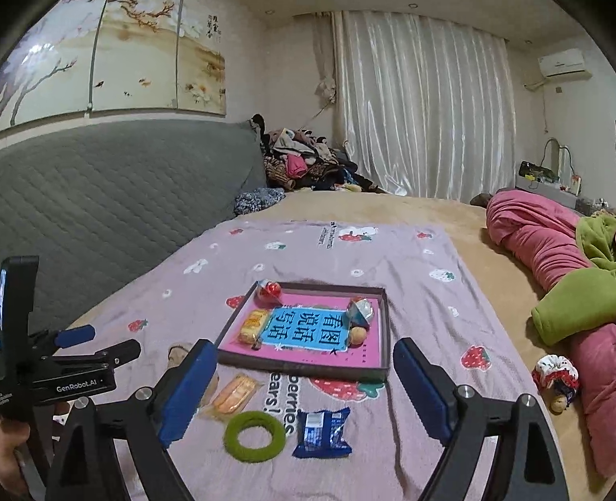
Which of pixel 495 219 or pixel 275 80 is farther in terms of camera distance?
pixel 275 80

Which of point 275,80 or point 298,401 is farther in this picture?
point 275,80

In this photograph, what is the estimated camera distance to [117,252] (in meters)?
0.644

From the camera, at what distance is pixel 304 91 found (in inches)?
95.06

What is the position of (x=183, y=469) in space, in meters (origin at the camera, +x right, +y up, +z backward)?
(-0.161, -0.273, -0.189)

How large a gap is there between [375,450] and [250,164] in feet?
5.543

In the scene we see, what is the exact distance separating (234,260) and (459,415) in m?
0.739

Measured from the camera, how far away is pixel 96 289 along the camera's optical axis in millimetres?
547

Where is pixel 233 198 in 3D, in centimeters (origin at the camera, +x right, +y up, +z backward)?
(-43.5, 31.0, -138.6)

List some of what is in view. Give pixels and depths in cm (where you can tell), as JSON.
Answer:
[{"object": "green blanket", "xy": [582, 306]}, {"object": "green ring", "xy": [254, 435]}, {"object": "small cloth doll", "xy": [555, 374]}, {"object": "blue packet", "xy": [322, 433], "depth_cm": 24.0}]

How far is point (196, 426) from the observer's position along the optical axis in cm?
25.8

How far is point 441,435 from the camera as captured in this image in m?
0.057

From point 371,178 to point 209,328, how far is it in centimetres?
235.8

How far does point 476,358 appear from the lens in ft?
1.089

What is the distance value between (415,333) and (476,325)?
0.147m

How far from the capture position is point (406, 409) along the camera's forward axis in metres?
0.271

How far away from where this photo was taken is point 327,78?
228.1 cm

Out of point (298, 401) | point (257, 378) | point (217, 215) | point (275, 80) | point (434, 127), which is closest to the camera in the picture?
point (298, 401)
